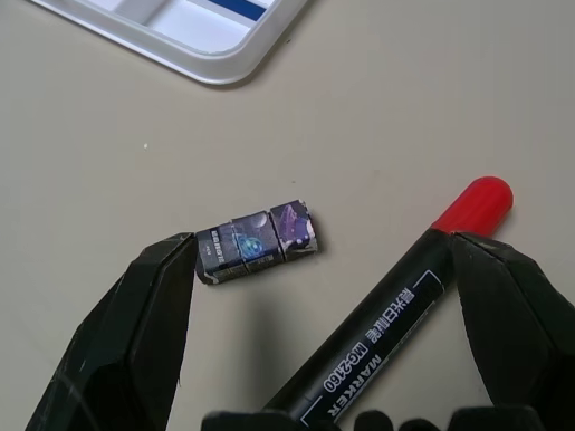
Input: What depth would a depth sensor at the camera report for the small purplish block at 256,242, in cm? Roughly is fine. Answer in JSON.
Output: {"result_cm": 15}
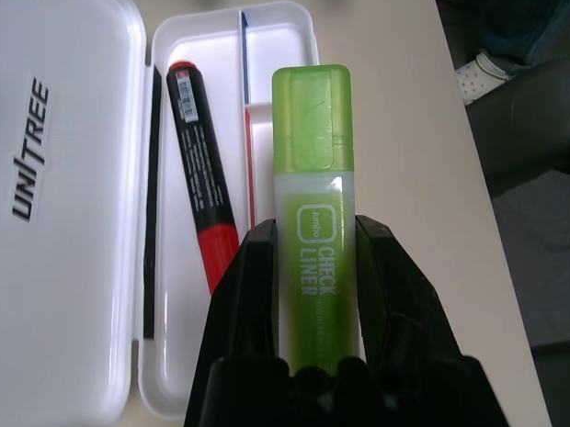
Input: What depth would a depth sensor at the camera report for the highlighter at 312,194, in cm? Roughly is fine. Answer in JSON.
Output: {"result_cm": 11}
